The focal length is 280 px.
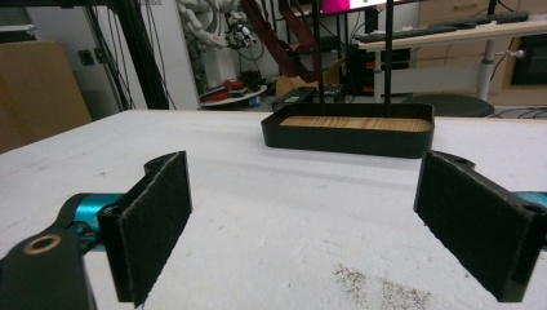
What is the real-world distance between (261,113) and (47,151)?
377 millimetres

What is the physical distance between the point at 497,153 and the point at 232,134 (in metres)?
0.321

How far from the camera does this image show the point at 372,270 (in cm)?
17.0

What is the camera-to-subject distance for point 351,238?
0.197 m

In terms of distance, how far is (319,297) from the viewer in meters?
0.158

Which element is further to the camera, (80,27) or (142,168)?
(80,27)

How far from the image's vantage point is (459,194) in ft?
0.256

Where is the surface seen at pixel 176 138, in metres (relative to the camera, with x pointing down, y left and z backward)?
(-0.027, 0.153, -0.446)

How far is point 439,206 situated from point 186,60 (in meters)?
2.776

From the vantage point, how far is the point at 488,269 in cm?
6.9

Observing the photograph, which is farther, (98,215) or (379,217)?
(379,217)

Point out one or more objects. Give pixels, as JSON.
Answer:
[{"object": "tray", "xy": [351, 128]}]

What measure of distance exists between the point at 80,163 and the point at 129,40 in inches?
40.78

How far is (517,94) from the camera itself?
2096mm

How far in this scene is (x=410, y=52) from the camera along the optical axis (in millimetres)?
2392

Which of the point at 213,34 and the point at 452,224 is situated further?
the point at 213,34

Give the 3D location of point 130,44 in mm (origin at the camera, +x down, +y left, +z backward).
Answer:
(-495, 630, -1239)

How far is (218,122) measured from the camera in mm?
495
